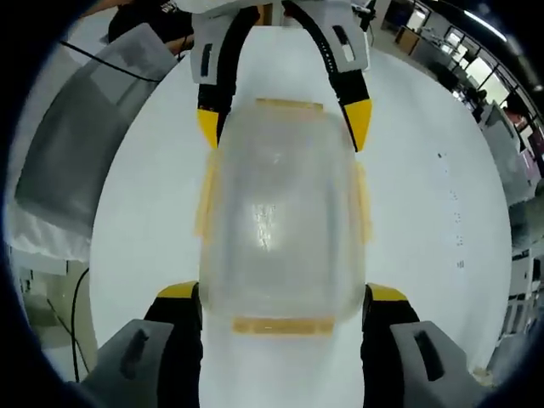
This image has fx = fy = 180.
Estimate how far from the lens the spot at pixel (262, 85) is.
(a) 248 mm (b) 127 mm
a
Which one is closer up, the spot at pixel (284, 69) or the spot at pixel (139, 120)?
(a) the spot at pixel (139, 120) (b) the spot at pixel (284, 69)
a
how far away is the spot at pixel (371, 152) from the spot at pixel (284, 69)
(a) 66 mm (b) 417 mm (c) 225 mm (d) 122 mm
c
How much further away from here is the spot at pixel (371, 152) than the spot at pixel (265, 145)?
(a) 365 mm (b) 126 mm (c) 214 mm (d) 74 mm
d
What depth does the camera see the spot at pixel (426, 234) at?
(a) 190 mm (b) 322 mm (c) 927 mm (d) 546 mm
a
